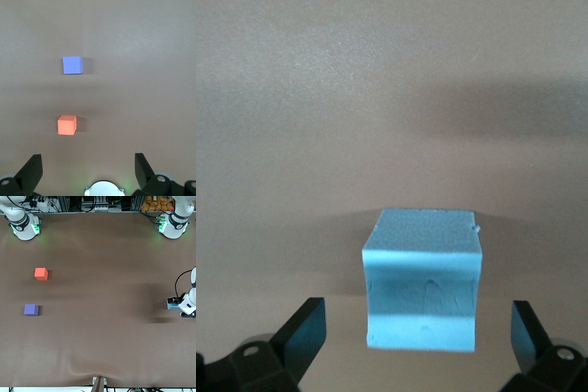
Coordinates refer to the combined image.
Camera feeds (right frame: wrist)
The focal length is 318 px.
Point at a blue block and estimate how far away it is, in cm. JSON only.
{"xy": [421, 281], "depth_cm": 15.0}
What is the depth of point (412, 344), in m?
0.159
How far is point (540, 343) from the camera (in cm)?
11.6
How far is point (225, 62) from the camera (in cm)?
17.6
